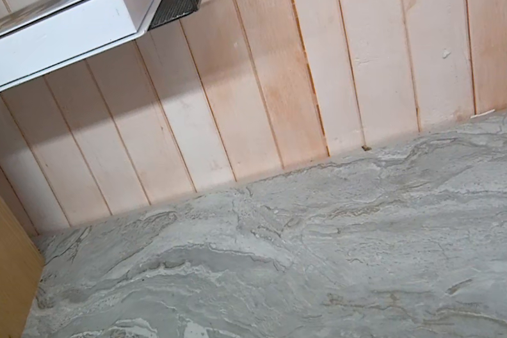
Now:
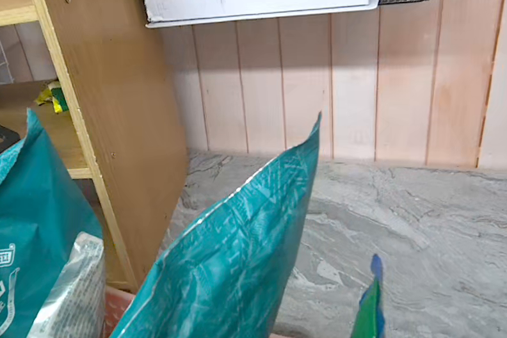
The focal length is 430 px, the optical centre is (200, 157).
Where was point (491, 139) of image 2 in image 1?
[331, 125]
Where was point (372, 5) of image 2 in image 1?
[141, 31]
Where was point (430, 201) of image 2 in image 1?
[290, 209]
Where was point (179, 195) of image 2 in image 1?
[32, 296]
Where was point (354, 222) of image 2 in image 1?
[219, 261]
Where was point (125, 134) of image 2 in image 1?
out of view
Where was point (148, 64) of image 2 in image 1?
out of view
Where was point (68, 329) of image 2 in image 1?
out of view
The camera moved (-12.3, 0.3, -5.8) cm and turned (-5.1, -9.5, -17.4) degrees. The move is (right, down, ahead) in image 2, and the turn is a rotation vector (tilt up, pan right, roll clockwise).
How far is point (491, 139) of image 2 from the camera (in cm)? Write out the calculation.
Match in image 1: (331, 125)
Lens distortion: small
Corrected for the turn = (331, 125) rotated by (5.1, 9.5, 17.4) degrees = (424, 138)
Parallax in x = 424 - 491 = -67 px
Pixels from centre = 424 - 200 = 224 px
Depth = (focal length × move right - pixels from centre × move ahead) / parallax = (430 × (-12.3) - 224 × (-5.8)) / (-67) = (-5289 - (-1299.2)) / (-67) = -3989.8 / (-67) = 59.5 cm
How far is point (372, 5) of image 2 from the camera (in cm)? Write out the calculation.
Match in image 1: (141, 31)
Lens distortion: small, but non-square pixels can throw off triangulation
Estimated depth ≈ 42.7 cm
